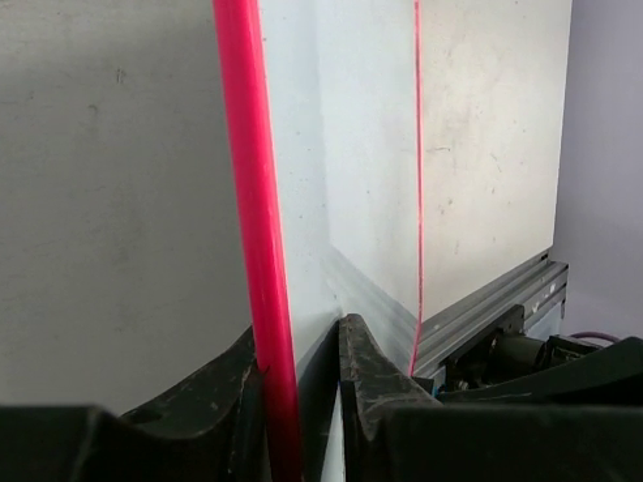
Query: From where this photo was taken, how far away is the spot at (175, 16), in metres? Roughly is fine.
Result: The spot at (175, 16) appears at a camera distance of 0.25 metres.
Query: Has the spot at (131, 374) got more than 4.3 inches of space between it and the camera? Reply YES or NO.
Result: YES
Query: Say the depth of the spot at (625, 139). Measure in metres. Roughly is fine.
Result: Seen from the camera, the spot at (625, 139) lies at a depth of 0.71 metres.
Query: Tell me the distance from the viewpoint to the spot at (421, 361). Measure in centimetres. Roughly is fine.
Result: The spot at (421, 361) sits 49 centimetres from the camera.
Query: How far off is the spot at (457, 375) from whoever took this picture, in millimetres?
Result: The camera sees the spot at (457, 375) at a depth of 546 millimetres.
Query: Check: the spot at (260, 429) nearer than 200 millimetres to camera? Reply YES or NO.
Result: YES
